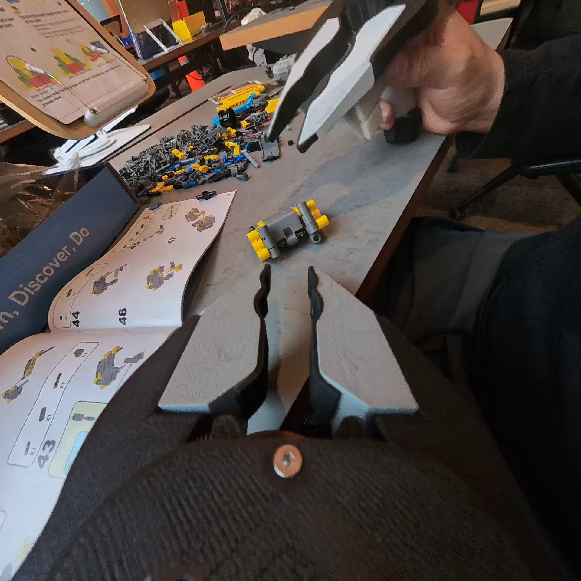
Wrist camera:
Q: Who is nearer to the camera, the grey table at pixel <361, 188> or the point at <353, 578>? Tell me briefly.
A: Looks like the point at <353, 578>.
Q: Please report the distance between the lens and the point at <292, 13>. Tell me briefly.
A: That's 62.9 centimeters.
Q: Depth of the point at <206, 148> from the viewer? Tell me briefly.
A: 38.5 centimeters from the camera.
